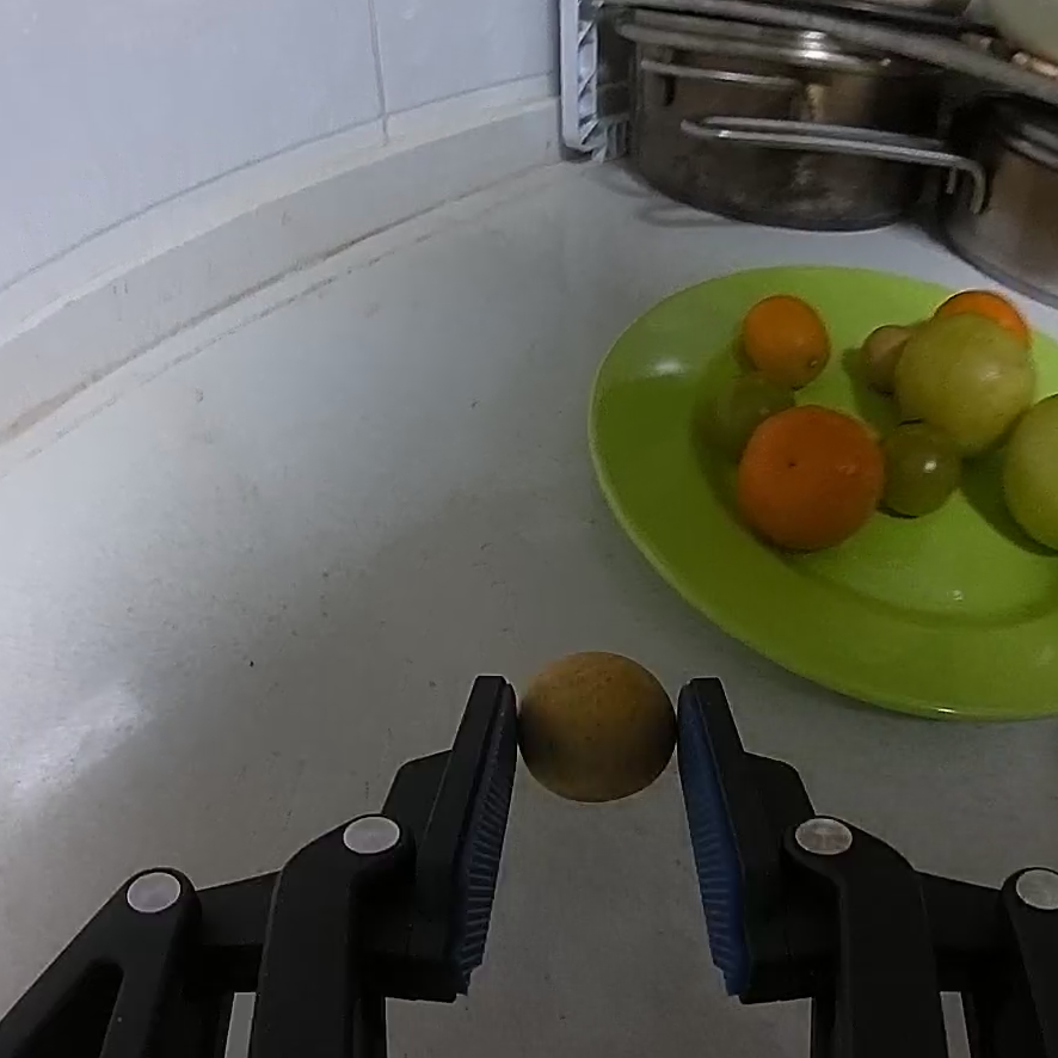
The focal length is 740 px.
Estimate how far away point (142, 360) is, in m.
0.302
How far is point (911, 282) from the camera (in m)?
0.300
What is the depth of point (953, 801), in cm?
15.8
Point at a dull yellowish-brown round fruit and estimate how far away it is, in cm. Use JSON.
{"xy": [596, 726], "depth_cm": 11.3}
